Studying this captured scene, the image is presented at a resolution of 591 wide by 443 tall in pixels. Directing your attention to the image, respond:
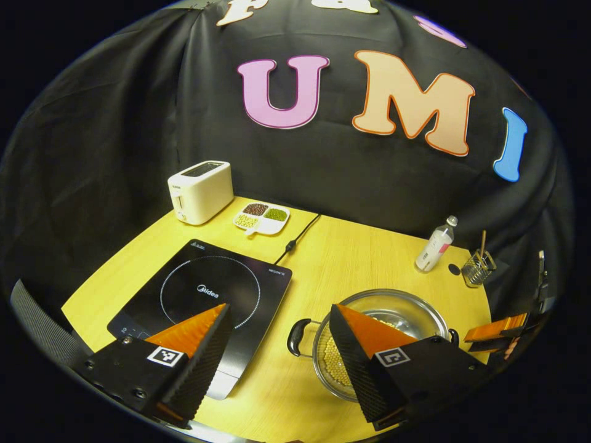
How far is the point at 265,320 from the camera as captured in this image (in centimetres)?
29.1

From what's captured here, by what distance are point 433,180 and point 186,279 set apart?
69.1cm

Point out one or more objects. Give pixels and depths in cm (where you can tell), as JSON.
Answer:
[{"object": "light wooden bench", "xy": [354, 265], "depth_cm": 47.6}, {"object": "induction cooktop", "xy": [204, 295], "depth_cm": 31.2}, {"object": "black cloth wall", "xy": [108, 141]}, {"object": "pot", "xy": [409, 315], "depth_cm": 29.4}]

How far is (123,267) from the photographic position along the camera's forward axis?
358 mm

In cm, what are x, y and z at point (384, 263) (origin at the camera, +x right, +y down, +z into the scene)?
(24.3, 12.7, 48.4)

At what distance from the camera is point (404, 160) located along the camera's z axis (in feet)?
1.540

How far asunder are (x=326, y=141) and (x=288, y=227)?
12.32 inches

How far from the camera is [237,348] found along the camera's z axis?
0.237 meters

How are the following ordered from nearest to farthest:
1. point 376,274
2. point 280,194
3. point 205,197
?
1. point 376,274
2. point 205,197
3. point 280,194

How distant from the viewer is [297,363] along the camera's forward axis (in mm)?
256

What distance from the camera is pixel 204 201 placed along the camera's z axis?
535mm

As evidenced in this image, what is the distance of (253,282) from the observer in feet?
1.174

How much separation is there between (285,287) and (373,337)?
27.8 cm

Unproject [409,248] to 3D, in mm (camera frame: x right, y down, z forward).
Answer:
(361, 92, 540)

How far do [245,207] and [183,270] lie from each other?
0.356m

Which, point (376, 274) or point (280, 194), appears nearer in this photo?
point (376, 274)

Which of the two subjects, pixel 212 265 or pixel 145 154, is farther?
pixel 145 154

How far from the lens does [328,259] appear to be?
0.490 m
